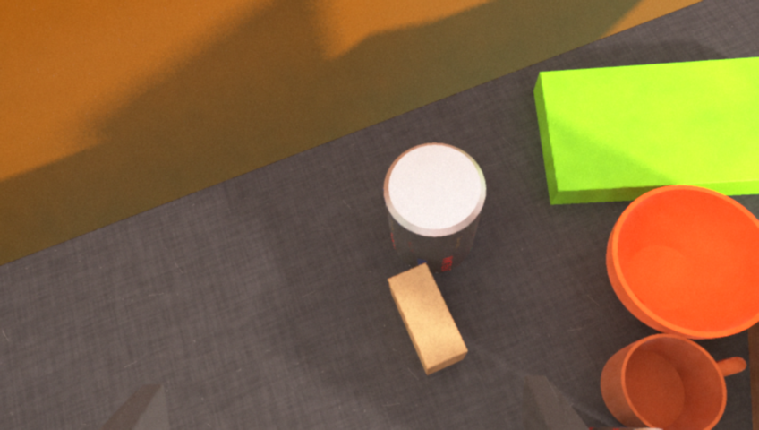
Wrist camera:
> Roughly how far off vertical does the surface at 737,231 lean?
12°.
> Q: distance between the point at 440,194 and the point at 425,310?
9.0 centimeters.
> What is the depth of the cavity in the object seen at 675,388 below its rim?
5.5 centimeters.
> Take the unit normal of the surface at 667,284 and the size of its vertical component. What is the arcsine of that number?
90°.
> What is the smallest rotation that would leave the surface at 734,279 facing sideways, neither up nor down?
30°.
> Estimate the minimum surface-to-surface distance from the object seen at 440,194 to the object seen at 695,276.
10.1 centimeters.
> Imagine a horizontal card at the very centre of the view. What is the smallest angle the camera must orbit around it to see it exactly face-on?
21°.
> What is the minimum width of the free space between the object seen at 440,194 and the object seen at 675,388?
13.9 centimeters.
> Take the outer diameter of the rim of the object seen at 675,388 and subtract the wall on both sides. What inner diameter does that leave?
6.6 centimeters.
